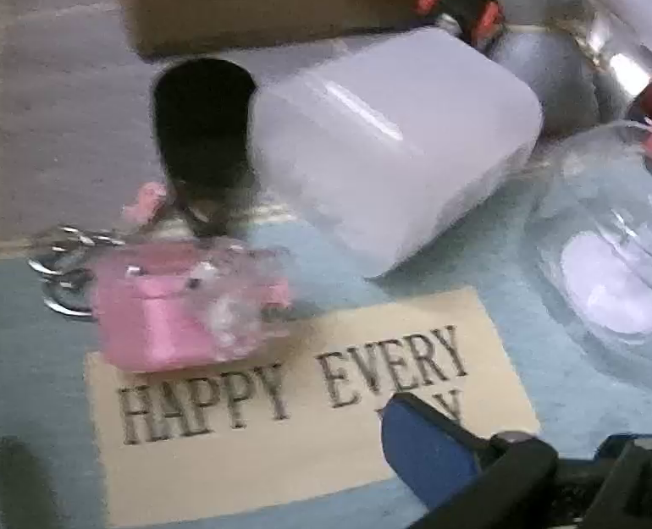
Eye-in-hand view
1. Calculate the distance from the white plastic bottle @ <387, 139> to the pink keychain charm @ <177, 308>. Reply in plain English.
That's roughly 7.3 cm.
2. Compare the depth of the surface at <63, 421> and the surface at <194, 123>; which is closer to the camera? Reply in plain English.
That's the surface at <63, 421>.
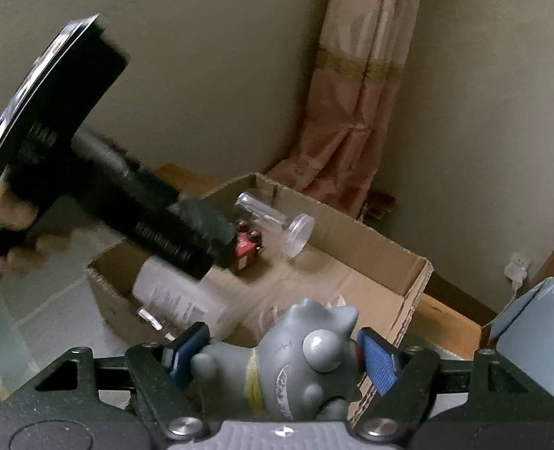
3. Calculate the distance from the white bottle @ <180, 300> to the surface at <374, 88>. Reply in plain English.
That's roughly 72.8 cm.
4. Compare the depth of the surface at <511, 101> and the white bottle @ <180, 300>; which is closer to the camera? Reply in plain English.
That's the white bottle @ <180, 300>.
